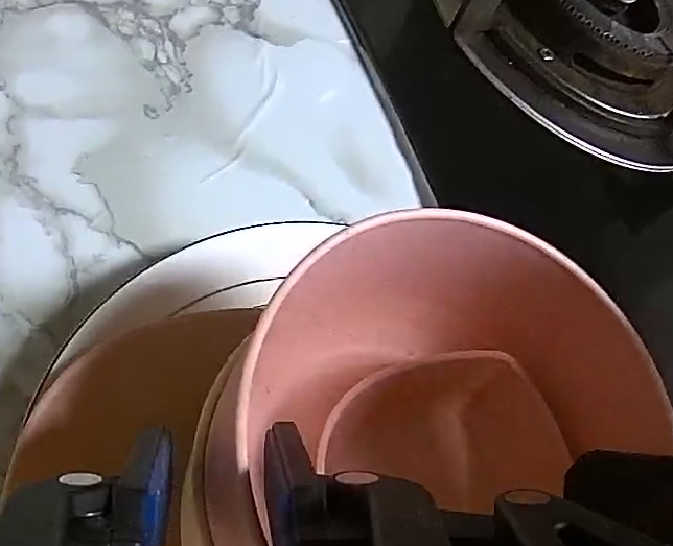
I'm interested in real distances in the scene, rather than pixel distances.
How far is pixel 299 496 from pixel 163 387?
4.21 inches

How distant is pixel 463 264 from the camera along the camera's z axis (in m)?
0.184

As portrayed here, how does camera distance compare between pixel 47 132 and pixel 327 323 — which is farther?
pixel 47 132

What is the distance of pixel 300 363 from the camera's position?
17.2cm

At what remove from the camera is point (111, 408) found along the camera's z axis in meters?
0.197

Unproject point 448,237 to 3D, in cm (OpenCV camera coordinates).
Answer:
(2.6, -0.8, 17.8)

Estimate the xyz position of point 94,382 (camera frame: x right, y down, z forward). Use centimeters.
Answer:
(-6.3, 2.9, 19.7)

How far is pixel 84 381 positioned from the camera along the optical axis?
0.642 ft

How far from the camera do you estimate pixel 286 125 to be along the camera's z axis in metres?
0.332

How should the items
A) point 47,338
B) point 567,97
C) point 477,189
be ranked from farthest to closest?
1. point 567,97
2. point 477,189
3. point 47,338

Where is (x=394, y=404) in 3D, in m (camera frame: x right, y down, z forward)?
(0.014, 0.031, 0.183)

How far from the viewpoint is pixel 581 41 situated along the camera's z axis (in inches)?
15.05

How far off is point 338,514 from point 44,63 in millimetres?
265

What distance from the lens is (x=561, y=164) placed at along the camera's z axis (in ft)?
1.210

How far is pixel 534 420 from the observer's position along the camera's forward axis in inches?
7.41

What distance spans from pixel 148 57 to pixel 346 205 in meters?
0.107

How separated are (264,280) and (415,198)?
10.7cm

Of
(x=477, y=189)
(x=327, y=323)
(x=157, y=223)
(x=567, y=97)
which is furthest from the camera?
(x=567, y=97)

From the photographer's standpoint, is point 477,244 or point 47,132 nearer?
point 477,244

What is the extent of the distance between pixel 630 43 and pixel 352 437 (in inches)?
11.71

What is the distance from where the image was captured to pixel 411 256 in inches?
7.04

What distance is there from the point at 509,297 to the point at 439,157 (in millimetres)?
167
